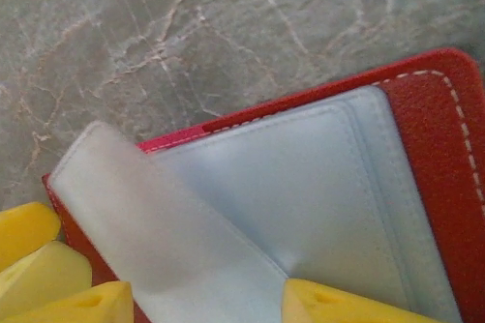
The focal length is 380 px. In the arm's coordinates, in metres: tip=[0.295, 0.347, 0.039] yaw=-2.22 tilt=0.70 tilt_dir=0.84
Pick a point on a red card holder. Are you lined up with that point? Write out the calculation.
Red card holder: at (434, 89)
Where the gripper would land if lowered straight down: (234, 271)
Error right in the picture ≈ 0.035 m
Error up in the picture ≈ 0.054 m
Picture right, in the arm's axes = (cos(yaw), sin(yaw)) = (cos(-2.22), sin(-2.22)) = (-0.605, -0.797)
Picture up, in the arm's axes = (-sin(yaw), cos(yaw)) = (0.797, -0.605)
Move = error right × picture right + error up × picture up = 0.035 × (-0.605, -0.797) + 0.054 × (0.797, -0.605) = (0.022, -0.061) m
Goal = tip + move = (0.295, 0.347) + (0.022, -0.061) = (0.317, 0.286) m
Distance to move = √(0.022² + (-0.061)²) = 0.065 m
Lined up (within 0.02 m)? 0.065 ≥ 0.02, so no
